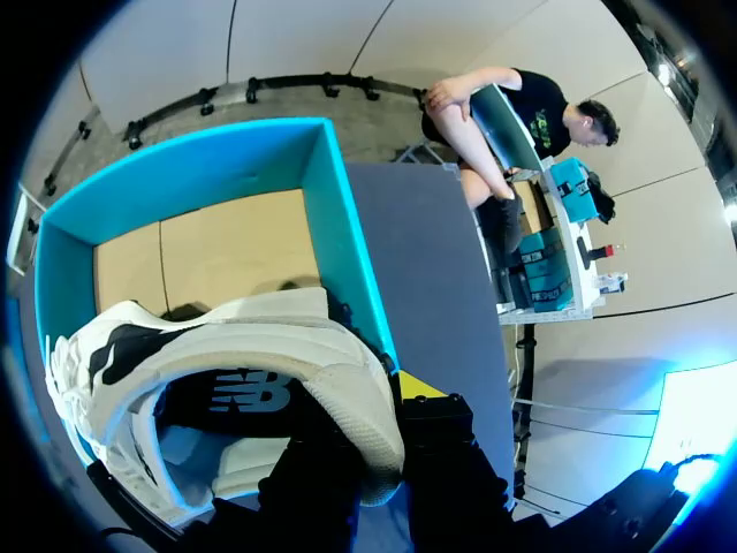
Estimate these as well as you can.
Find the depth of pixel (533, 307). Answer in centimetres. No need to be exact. Approximately 116 cm.
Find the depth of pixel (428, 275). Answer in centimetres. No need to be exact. Approximately 38 cm.
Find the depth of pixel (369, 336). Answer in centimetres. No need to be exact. Approximately 20 cm.
